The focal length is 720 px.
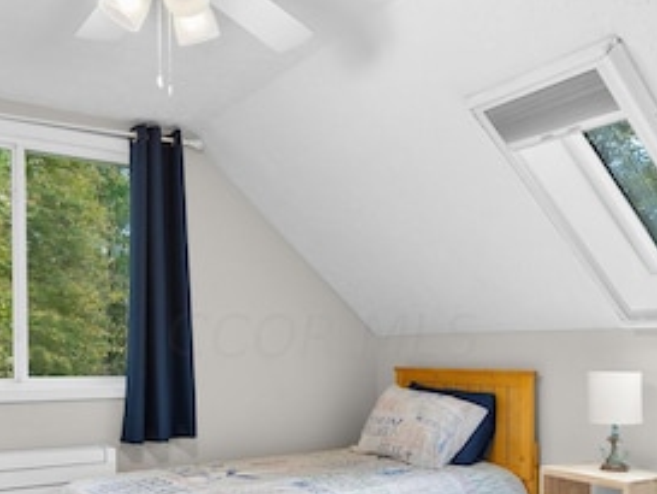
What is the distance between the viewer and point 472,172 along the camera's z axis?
3.11 meters

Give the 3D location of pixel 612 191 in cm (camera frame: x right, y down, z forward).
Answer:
(114, -21, 294)

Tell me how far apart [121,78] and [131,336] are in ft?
4.11

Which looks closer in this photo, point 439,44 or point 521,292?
point 439,44

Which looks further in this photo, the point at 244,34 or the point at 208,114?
the point at 208,114

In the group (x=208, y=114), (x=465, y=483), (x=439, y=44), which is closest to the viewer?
(x=439, y=44)

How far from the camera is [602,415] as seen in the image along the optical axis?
9.44 feet

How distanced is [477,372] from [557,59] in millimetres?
1860

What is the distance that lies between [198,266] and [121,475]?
1263mm

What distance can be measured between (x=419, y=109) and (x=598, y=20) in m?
0.86

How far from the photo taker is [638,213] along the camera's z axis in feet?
9.81

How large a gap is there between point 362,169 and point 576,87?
1.19 metres

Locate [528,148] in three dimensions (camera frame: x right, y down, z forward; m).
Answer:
(0.77, -0.37, 2.87)

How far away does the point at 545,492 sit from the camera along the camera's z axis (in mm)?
3118

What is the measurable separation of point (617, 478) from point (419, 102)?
1705mm

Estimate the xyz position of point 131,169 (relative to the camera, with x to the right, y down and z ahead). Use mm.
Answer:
(-1031, -385, 3820)

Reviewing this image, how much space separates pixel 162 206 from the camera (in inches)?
151

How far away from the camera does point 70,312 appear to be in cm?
373

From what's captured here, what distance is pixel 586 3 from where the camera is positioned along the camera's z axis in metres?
2.29

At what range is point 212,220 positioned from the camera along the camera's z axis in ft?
13.5

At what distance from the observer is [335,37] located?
2.94m

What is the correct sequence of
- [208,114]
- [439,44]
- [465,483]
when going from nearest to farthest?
[439,44], [465,483], [208,114]

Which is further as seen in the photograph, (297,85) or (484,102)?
(297,85)
